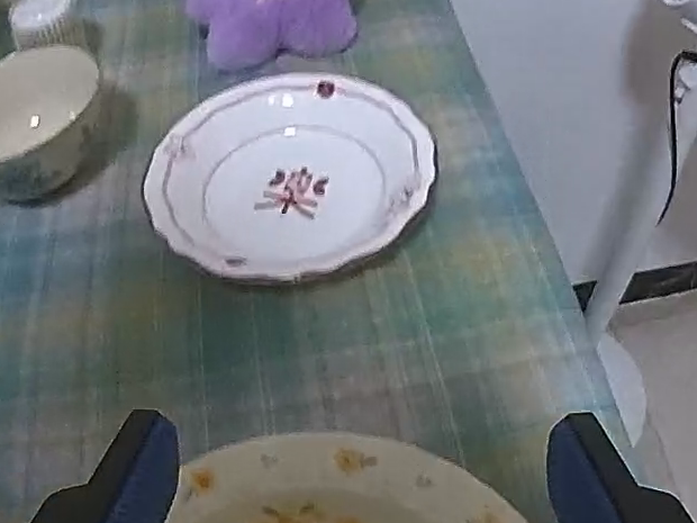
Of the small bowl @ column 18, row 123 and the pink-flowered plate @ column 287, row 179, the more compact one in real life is the small bowl.
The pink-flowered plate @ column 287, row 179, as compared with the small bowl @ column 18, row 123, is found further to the right in the image.
